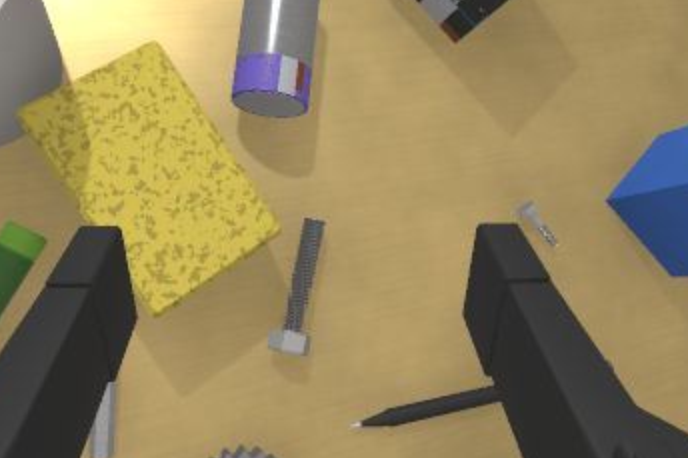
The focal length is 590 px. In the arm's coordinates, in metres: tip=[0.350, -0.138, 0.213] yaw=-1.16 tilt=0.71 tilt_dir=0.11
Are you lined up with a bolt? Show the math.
Bolt: pixel (299, 291)
Going straight down, the gripper lands at: (224, 284)
Error right in the picture ≈ 0.029 m
Error up in the picture ≈ -0.003 m
Picture right, in the arm's axes = (cos(yaw), sin(yaw)) = (cos(-1.16), sin(-1.16)) = (0.399, -0.917)
Picture up, in the arm's axes = (-sin(yaw), cos(yaw)) = (0.917, 0.399)
Move = error right · picture right + error up · picture up = 0.029 · (0.399, -0.917) + (-0.003) · (0.917, 0.399) = (0.009, -0.028) m
Target = tip + move = (0.350, -0.138) + (0.009, -0.028) = (0.359, -0.166) m
Distance to move = √(0.009² + (-0.028)²) = 0.029 m
Lined up (within 0.02 m)? 0.029 ≥ 0.02, so no
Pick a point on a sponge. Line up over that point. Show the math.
Sponge: pixel (151, 175)
Going straight down, the gripper lands at: (224, 284)
Error right in the picture ≈ -0.031 m
Error up in the picture ≈ 0.039 m
Picture right, in the arm's axes = (cos(yaw), sin(yaw)) = (cos(-1.16), sin(-1.16)) = (0.399, -0.917)
Picture up, in the arm's axes = (-sin(yaw), cos(yaw)) = (0.917, 0.399)
Move = error right · picture right + error up · picture up = -0.031 · (0.399, -0.917) + 0.039 · (0.917, 0.399) = (0.023, 0.044) m
Target = tip + move = (0.350, -0.138) + (0.023, 0.044) = (0.373, -0.094) m
Distance to move = √(0.023² + 0.044²) = 0.050 m
Lined up before the move (within 0.02 m)? 0.050 ≥ 0.02, so no
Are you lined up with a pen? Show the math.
Pen: pixel (435, 407)
Going straight down, the gripper lands at: (224, 284)
Error right in the picture ≈ 0.091 m
Error up in the picture ≈ -0.053 m
Picture right, in the arm's axes = (cos(yaw), sin(yaw)) = (cos(-1.16), sin(-1.16)) = (0.399, -0.917)
Picture up, in the arm's axes = (-sin(yaw), cos(yaw)) = (0.917, 0.399)
Move = error right · picture right + error up · picture up = 0.091 · (0.399, -0.917) + (-0.053) · (0.917, 0.399) = (-0.012, -0.105) m
Target = tip + move = (0.350, -0.138) + (-0.012, -0.105) = (0.338, -0.243) m
Distance to move = √((-0.012)² + (-0.105)²) = 0.106 m
Lined up (within 0.02 m)? 0.106 ≥ 0.02, so no
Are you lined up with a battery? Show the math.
Battery: pixel (277, 37)
Going straight down, the gripper lands at: (224, 284)
Error right in the picture ≈ 0.015 m
Error up in the picture ≈ 0.098 m
Picture right, in the arm's axes = (cos(yaw), sin(yaw)) = (cos(-1.16), sin(-1.16)) = (0.399, -0.917)
Picture up, in the arm's axes = (-sin(yaw), cos(yaw)) = (0.917, 0.399)
Move = error right · picture right + error up · picture up = 0.015 · (0.399, -0.917) + 0.098 · (0.917, 0.399) = (0.096, 0.025) m
Target = tip + move = (0.350, -0.138) + (0.096, 0.025) = (0.446, -0.113) m
Distance to move = √(0.096² + 0.025²) = 0.099 m
Lined up (within 0.02 m)? 0.099 ≥ 0.02, so no
